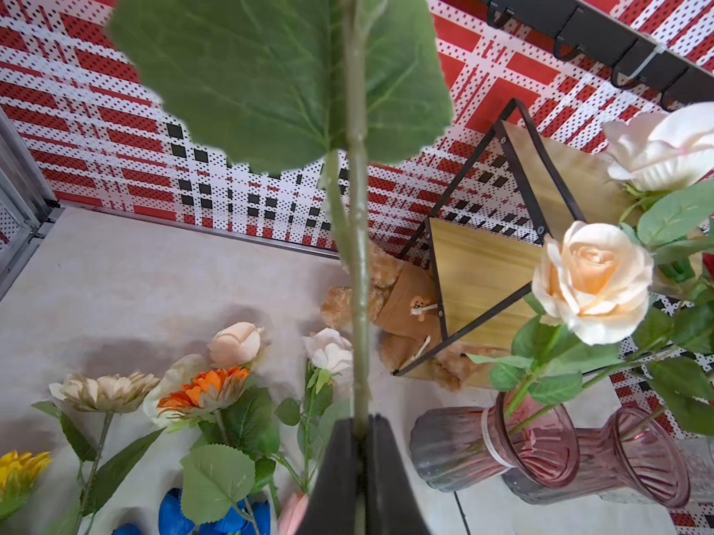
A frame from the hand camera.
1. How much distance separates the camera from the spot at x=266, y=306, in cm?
51.5
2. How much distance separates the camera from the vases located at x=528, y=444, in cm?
35.3
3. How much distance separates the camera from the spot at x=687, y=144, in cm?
19.9
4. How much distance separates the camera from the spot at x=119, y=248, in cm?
48.6
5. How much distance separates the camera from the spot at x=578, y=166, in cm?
36.5
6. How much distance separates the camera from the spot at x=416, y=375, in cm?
53.1
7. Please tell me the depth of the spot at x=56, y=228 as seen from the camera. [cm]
47.1
